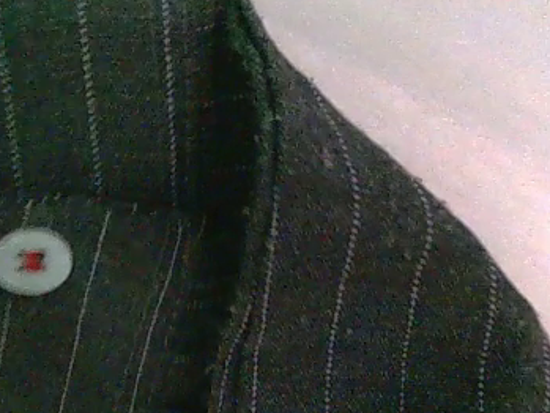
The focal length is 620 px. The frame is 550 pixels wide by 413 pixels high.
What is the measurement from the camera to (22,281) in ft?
0.316

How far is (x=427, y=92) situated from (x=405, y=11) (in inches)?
0.56

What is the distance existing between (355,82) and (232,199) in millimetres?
31

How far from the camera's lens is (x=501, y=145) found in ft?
0.377

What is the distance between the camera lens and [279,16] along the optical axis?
0.102m

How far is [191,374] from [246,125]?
1.62 inches

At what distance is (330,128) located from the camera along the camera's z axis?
9.5cm

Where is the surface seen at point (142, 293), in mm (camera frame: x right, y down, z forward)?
(-21, 14, 99)

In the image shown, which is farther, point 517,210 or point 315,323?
point 517,210

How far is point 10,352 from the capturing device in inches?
3.83

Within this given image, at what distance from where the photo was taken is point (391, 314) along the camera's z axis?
0.324 ft

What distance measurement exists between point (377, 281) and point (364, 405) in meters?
0.022

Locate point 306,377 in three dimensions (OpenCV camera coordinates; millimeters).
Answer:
(5, 27, 98)

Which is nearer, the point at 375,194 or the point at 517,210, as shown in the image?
the point at 375,194

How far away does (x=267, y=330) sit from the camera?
9.4 cm

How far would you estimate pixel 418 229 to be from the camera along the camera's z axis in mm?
97

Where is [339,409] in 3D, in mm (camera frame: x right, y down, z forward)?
(11, 33, 101)

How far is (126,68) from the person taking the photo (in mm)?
91

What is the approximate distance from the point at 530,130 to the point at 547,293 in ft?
0.111

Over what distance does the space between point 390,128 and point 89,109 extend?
0.167ft

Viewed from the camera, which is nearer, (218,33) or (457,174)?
(218,33)
